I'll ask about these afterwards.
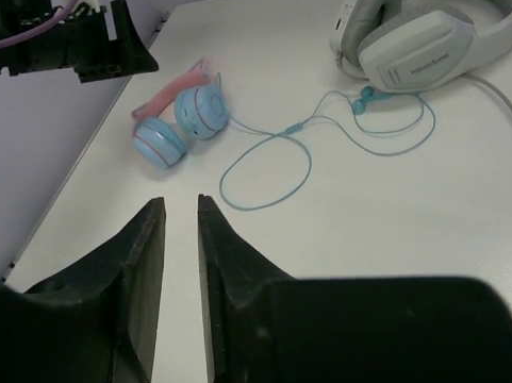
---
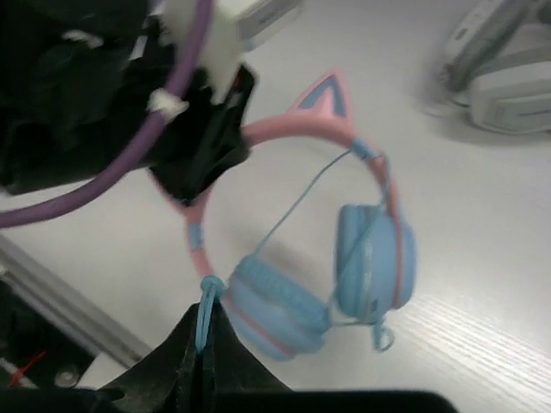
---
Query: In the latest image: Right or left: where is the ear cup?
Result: right
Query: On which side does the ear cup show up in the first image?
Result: left
